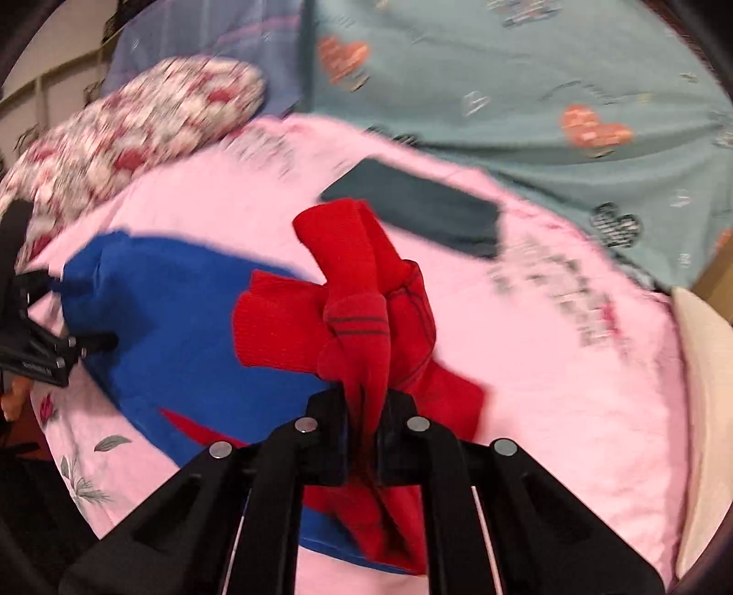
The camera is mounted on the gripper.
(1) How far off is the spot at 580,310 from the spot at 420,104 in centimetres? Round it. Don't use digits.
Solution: fifty-three centimetres
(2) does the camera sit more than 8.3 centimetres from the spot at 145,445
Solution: yes
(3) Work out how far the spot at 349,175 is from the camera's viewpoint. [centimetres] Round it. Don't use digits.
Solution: forty-two centimetres
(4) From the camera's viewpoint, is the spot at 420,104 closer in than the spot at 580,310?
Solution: no
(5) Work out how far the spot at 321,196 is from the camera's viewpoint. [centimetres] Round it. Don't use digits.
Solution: forty centimetres
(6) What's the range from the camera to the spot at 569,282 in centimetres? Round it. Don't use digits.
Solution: thirty-seven centimetres
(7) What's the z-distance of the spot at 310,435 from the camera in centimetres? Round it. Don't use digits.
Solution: seven centimetres
